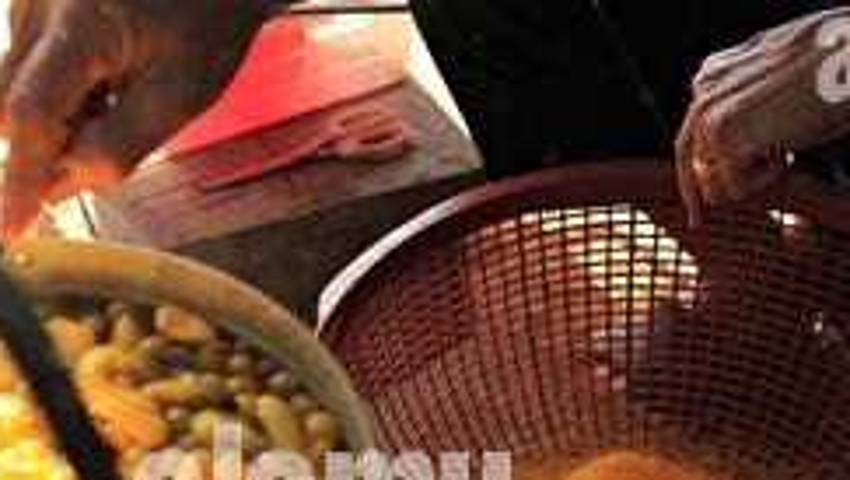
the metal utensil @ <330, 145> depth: 73 in
